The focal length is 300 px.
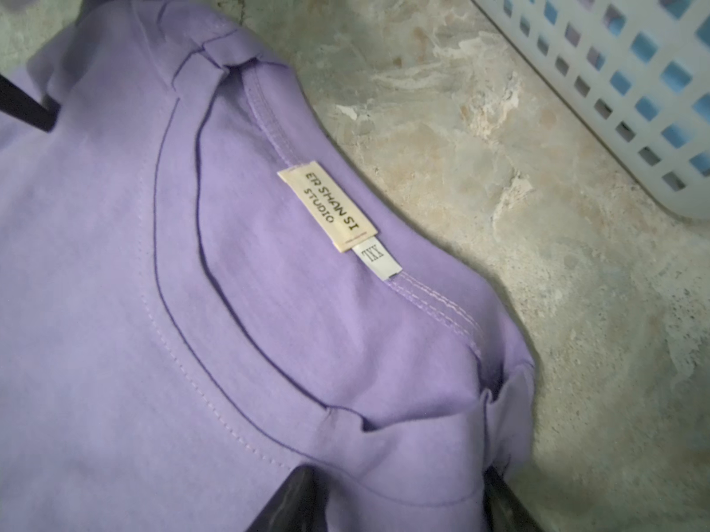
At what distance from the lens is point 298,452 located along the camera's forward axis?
0.098m

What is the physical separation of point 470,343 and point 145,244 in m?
0.122

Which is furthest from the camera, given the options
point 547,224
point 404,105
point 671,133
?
point 404,105

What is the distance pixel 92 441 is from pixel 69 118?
12.3 centimetres

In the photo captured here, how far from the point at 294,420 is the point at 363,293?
0.144ft

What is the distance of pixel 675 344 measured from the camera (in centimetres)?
9.6

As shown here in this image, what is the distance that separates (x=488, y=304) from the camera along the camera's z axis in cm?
10.0

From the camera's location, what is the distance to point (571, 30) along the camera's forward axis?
0.093 metres

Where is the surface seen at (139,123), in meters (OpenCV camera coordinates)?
(-0.090, -0.057, 0.136)

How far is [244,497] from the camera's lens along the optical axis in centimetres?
10.3

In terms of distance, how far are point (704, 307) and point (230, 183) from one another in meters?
0.181

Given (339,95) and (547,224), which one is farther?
(339,95)

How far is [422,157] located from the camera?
0.129 metres

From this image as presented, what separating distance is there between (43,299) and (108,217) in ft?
0.123

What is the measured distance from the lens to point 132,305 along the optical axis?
11.7cm

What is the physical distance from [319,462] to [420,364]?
42 millimetres

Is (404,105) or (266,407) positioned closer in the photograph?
(266,407)

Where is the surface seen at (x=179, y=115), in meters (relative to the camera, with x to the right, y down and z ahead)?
(-0.072, -0.059, 0.133)

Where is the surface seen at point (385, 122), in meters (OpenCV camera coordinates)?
(0.015, -0.062, 0.136)

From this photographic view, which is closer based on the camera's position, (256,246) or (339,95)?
(256,246)

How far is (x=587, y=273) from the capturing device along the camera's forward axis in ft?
0.347

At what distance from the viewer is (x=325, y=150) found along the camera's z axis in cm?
12.9

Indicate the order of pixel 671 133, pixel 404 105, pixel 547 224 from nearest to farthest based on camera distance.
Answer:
pixel 671 133 < pixel 547 224 < pixel 404 105
